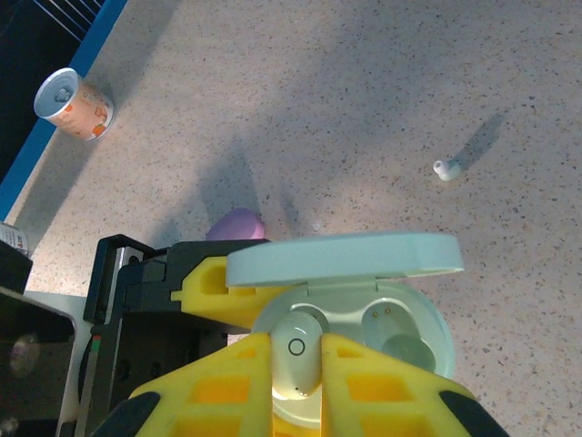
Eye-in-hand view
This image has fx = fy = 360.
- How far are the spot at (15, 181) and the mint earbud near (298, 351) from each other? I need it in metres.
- Approximately 0.633m.
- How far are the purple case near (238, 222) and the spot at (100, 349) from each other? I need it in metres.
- Approximately 0.226m.
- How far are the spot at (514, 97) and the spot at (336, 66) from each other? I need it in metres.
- Approximately 0.178m.
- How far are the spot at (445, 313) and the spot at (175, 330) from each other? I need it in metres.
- Approximately 0.216m.
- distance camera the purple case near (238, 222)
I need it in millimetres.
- Approximately 342mm.
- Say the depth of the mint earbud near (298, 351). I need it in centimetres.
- Approximately 8.7cm.
